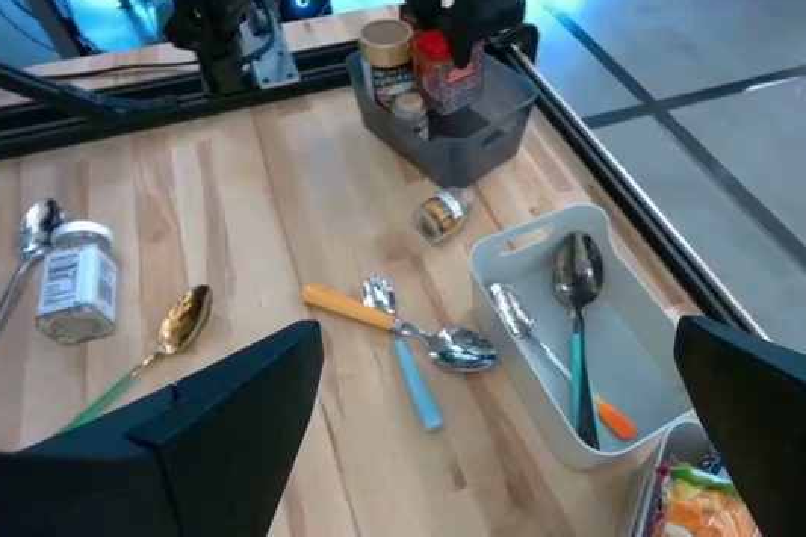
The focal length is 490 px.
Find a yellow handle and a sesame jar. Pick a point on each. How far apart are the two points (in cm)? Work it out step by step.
Yellow handle: at (321, 297), depth ≈ 45.4 cm
Sesame jar: at (452, 85), depth ≈ 53.5 cm
Difference across the image ≈ 25.4 cm
Depth difference = 53.5 - 45.4 = 8.1 cm
Distance = √(difference across the image² + depth difference²) = √(25.4² + 8.1²) = 26.7 cm
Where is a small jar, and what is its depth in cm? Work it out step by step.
Position in the image: (79, 277)
Edge pixels: (74, 344), (79, 222)
Apparent size = √((79 - 74)² + (344 - 222)²) = 122 px
Physical size ≈ 11.3 cm
Distance from the camera = focal length × physical size / apparent size = 490 × 11.3 / 122 = 45.4 cm
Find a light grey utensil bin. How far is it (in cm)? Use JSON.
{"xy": [629, 330], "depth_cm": 45.5}
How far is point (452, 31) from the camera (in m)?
0.45
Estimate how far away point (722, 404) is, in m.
0.09
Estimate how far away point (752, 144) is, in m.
1.93
